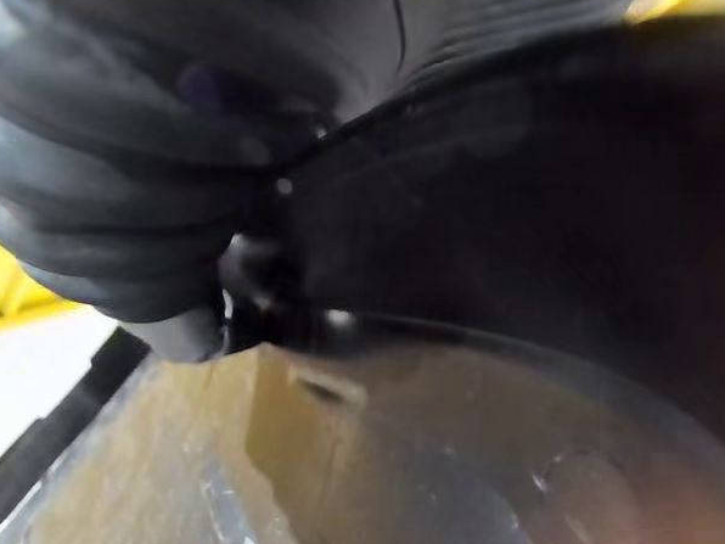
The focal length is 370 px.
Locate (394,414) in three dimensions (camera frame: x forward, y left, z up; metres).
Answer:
(0.103, -0.009, -0.041)

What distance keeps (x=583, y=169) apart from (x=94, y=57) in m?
0.094

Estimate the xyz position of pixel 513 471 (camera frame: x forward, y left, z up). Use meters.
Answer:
(0.092, -0.038, -0.051)

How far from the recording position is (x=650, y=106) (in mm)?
86

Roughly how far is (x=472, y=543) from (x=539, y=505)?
0.063 ft

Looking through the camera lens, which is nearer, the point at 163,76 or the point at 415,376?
the point at 163,76

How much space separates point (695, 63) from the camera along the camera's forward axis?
3.29 inches

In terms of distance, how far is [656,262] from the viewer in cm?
9.1

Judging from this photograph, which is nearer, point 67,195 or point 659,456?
point 67,195

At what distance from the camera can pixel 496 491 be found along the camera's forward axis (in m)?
0.090

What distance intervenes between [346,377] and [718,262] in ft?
0.318

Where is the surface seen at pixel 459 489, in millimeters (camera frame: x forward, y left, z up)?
(92, -25, -55)

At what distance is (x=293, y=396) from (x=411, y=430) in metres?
0.042

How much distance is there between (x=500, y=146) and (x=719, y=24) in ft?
0.175

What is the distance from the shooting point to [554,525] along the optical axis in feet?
0.295

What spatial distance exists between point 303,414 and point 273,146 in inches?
3.74

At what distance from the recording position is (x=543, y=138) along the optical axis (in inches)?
3.51

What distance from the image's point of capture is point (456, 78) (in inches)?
3.53

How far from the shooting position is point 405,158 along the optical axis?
9.3 cm

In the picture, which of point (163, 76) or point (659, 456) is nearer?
point (163, 76)

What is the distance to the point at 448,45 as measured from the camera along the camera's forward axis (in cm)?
5.4
